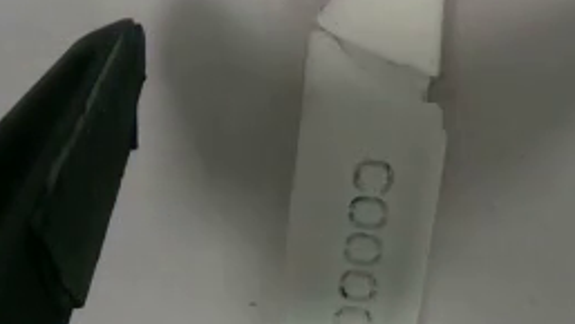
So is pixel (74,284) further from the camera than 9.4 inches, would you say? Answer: No.
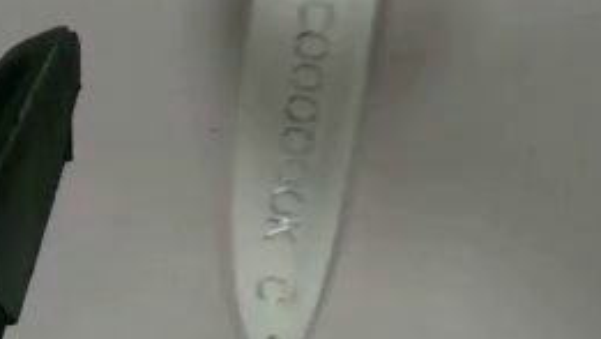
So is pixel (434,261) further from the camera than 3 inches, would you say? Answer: Yes.
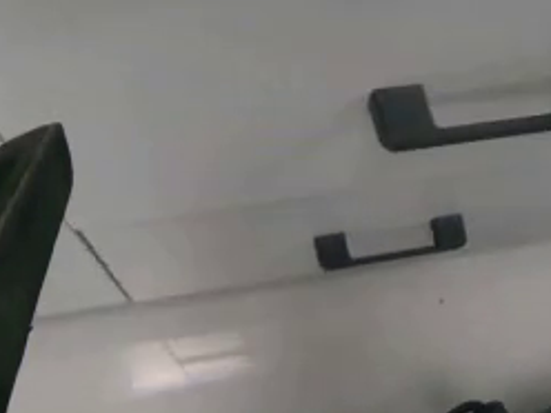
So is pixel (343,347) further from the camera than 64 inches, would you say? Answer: No.
